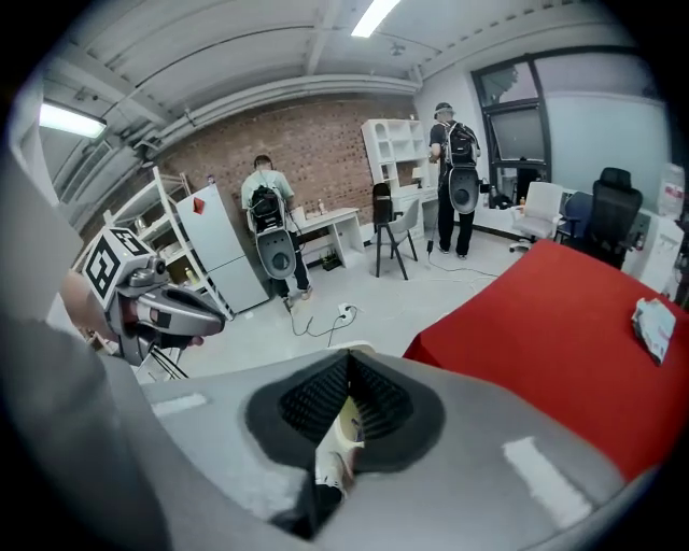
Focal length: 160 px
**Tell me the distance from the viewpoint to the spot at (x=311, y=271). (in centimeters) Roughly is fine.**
243

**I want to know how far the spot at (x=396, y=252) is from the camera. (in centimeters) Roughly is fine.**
156

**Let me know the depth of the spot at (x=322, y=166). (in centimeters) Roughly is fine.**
212

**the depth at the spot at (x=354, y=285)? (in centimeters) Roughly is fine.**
184

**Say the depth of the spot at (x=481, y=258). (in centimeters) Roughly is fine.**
162

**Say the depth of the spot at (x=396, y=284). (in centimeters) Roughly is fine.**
165

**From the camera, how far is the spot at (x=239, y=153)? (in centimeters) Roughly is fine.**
168

